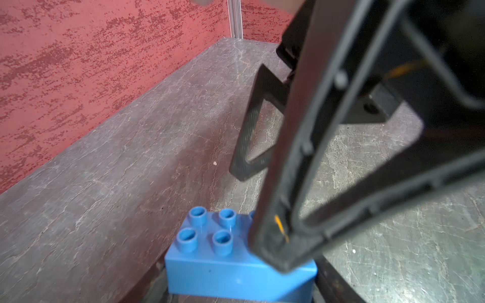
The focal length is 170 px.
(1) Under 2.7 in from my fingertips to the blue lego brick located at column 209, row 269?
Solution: yes
